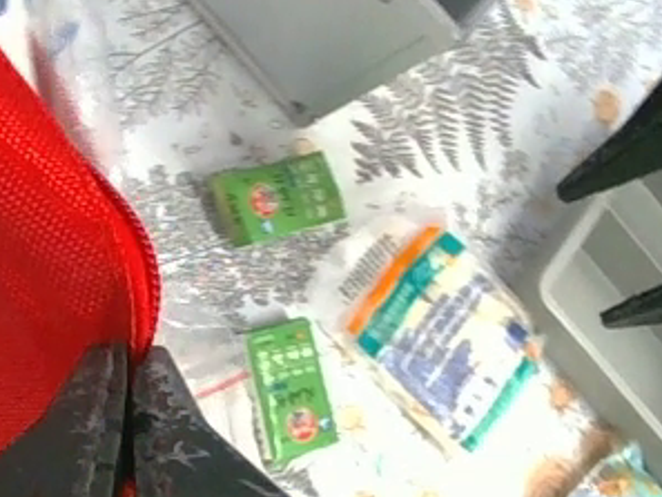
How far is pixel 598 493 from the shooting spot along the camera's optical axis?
0.54m

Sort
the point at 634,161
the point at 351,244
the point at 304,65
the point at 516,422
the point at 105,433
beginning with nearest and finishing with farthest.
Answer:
the point at 105,433 < the point at 634,161 < the point at 304,65 < the point at 351,244 < the point at 516,422

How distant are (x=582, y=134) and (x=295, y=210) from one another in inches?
8.50

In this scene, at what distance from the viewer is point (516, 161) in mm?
557

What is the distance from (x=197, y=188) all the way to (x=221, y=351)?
7.7cm

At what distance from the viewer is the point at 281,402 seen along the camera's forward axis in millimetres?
433

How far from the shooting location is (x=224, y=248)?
449 millimetres

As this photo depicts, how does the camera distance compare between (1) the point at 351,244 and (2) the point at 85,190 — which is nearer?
(2) the point at 85,190

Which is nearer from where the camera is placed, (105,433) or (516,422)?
(105,433)

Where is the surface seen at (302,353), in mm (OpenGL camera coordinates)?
(-15, -48, -443)

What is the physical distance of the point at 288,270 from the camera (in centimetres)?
46.6

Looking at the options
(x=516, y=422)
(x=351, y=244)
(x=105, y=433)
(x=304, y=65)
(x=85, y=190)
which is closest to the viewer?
(x=105, y=433)

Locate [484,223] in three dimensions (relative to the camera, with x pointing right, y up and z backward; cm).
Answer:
(7.9, 1.3, -53.7)

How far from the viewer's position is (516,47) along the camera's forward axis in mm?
574

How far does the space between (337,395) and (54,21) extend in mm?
221

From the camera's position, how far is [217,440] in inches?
4.03

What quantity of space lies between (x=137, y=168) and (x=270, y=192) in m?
0.06

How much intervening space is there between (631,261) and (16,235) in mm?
467

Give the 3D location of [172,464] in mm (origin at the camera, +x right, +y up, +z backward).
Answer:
(-16, -21, -94)

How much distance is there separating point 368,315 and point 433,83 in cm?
13.8

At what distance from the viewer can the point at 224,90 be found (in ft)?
1.52

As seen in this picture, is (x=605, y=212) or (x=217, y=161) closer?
(x=217, y=161)

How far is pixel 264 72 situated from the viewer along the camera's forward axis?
46.7 cm
